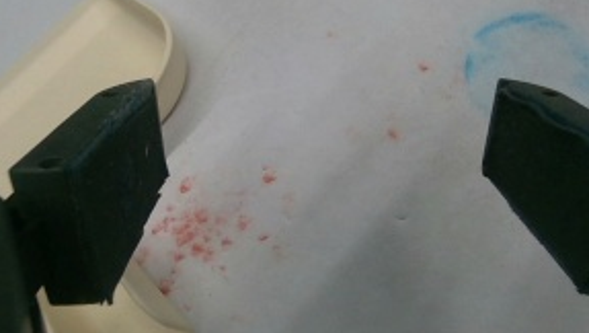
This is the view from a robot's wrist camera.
Of the point at (x=56, y=5) and the dustpan at (x=21, y=126), the one with the larger depth is the point at (x=56, y=5).
The depth of the point at (x=544, y=284) is 4.8 inches.
The camera sees the point at (x=228, y=64) at a depth of 7.3 inches.
Relative to the camera, the point at (x=175, y=188) sits at a depth of 6.6 inches.
Looking at the point at (x=198, y=280) and the point at (x=565, y=128), the camera sits closer to the point at (x=565, y=128).
